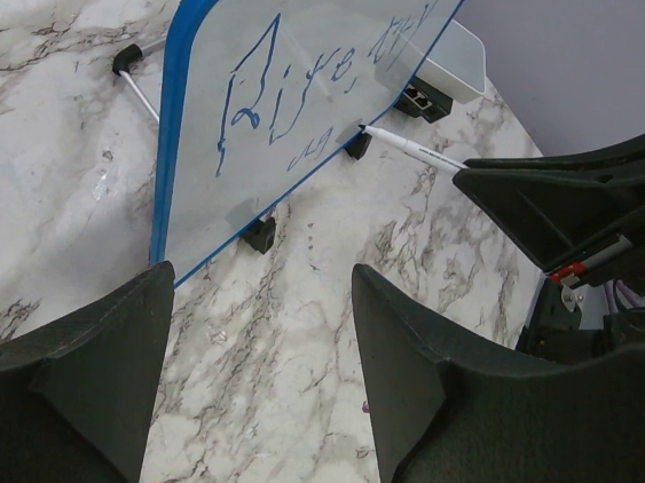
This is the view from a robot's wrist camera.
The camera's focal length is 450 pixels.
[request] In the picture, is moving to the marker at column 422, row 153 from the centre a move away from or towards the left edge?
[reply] away from
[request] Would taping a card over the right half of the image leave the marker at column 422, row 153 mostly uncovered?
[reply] no
